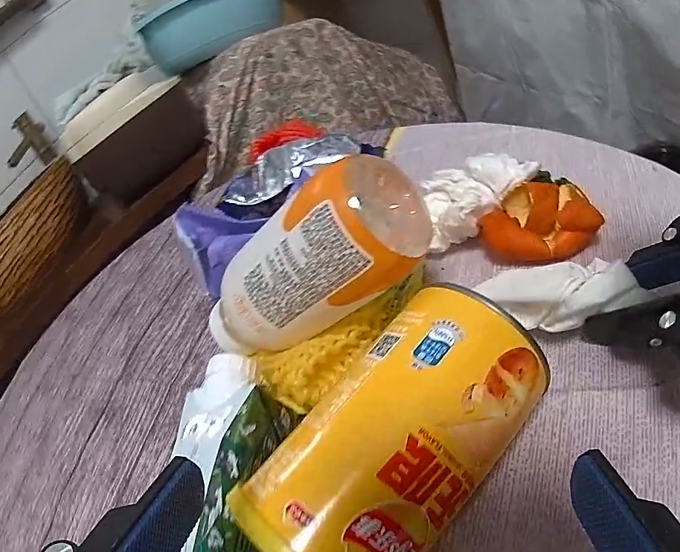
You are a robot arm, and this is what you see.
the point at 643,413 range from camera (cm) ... 15.5
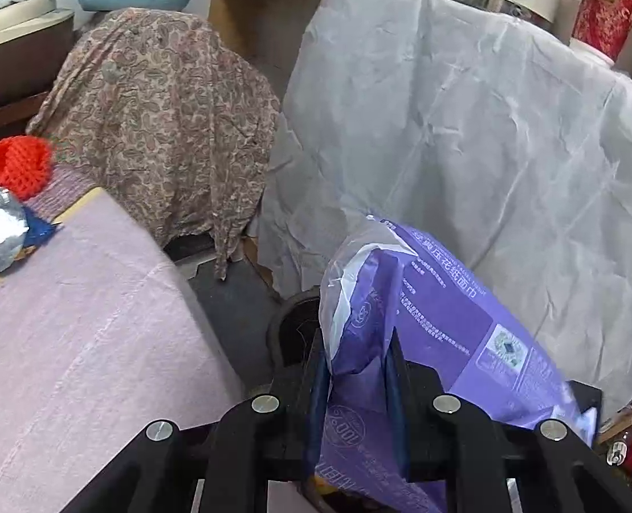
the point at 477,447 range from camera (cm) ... 5.8
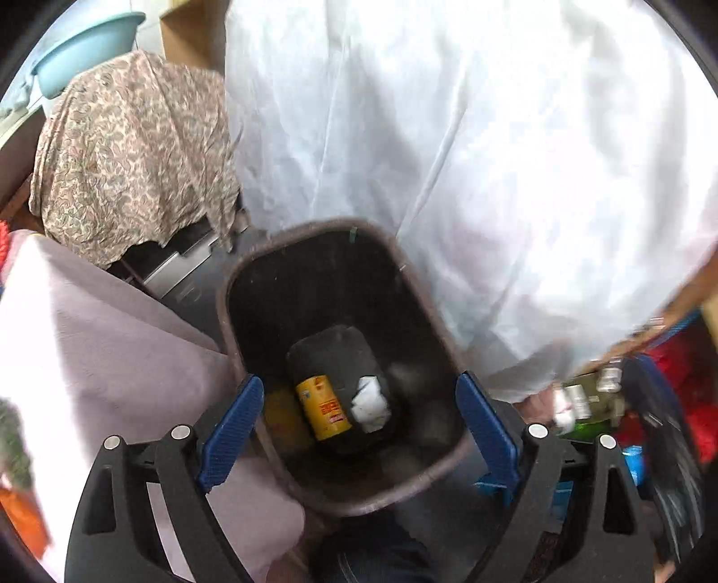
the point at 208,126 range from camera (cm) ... 53.8
